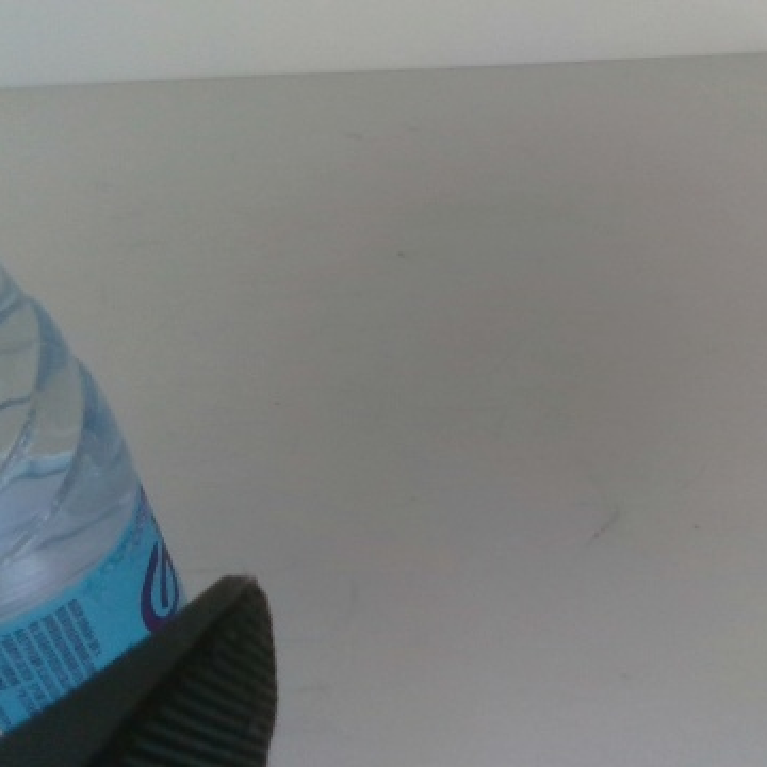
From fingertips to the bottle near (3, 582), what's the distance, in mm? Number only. 124
